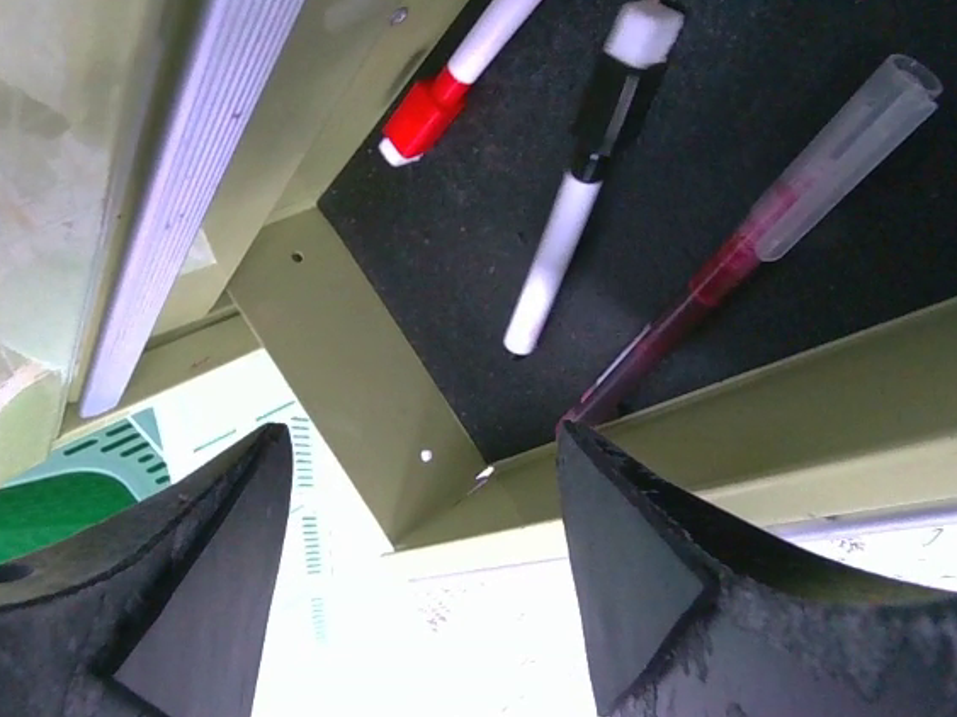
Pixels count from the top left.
Give me the fingertip distance to the red-capped white marker at [432, 104].

Looks like 106 millimeters.

